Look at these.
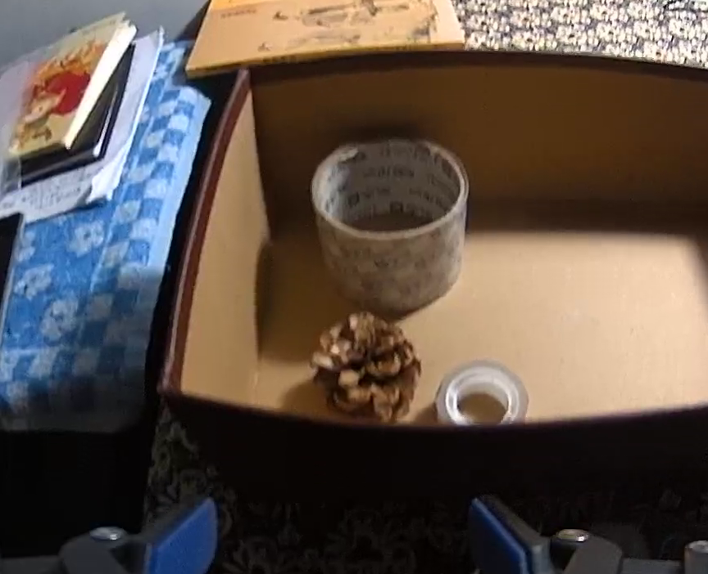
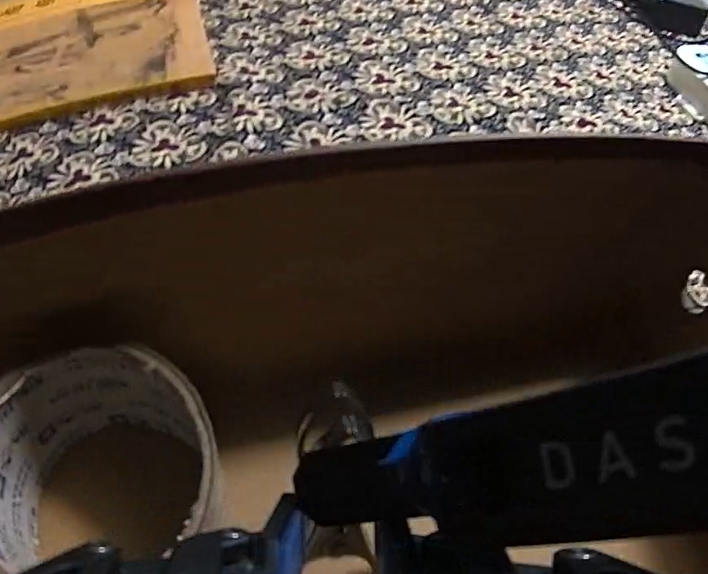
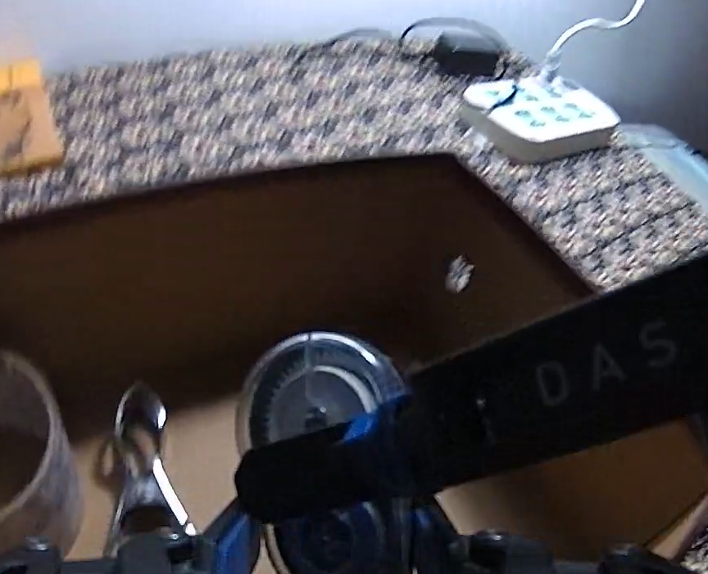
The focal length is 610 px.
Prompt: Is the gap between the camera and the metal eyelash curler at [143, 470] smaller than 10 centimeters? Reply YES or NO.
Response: NO

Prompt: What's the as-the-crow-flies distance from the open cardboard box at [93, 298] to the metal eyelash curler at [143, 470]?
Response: 7.5 centimeters

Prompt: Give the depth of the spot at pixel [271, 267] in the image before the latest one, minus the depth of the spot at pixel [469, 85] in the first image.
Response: -12.8 centimeters

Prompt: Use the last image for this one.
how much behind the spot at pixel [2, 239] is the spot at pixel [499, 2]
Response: 51.4 centimeters

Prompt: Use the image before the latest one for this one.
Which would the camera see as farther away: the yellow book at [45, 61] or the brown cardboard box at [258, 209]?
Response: The yellow book

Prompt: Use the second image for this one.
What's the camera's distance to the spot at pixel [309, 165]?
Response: 16.4 centimeters

